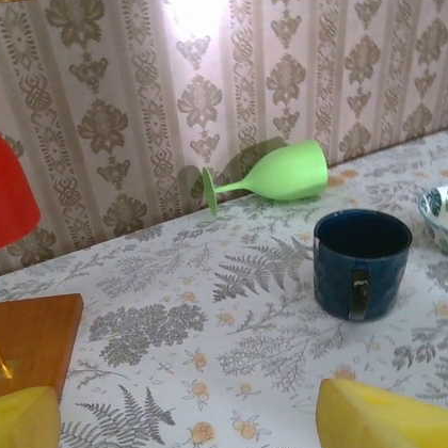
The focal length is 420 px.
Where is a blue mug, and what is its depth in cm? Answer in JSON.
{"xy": [362, 245], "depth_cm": 44.2}
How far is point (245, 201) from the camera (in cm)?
65.7
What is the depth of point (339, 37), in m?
0.614
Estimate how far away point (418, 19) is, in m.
0.649
